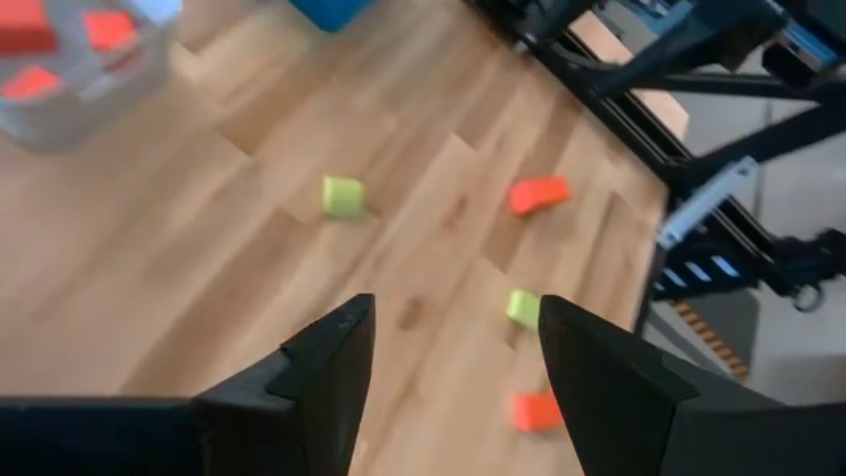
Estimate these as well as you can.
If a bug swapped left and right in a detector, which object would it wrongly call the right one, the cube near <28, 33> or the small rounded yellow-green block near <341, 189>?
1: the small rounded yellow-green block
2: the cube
2
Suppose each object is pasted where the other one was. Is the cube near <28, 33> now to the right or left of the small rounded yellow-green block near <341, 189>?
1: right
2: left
1
